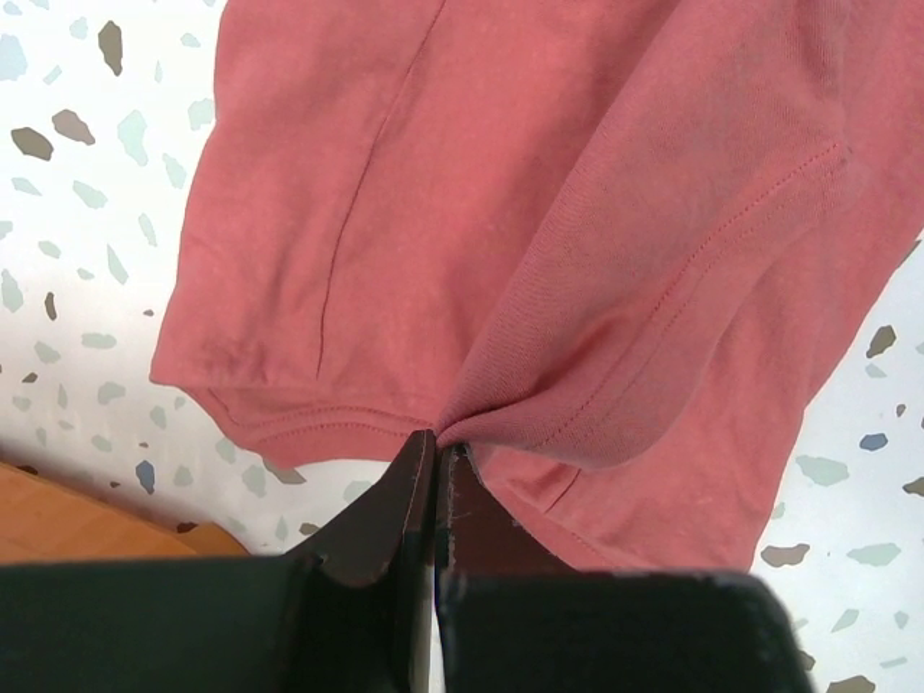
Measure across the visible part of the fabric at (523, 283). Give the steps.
Real size ≈ 26.3 cm
Edges: (178, 283), (884, 283)
Size in the image = 884 - 178 = 706 px
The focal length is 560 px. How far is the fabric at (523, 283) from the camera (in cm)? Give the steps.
Distance from the camera = focal length · real size / size in the image = 560 · 26.3 / 706 = 20.9 cm
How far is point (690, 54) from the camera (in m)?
0.163
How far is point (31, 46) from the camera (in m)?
0.234
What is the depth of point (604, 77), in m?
0.190
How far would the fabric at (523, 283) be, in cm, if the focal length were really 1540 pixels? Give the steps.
Distance from the camera = focal length · real size / size in the image = 1540 · 26.3 / 706 = 57.4 cm
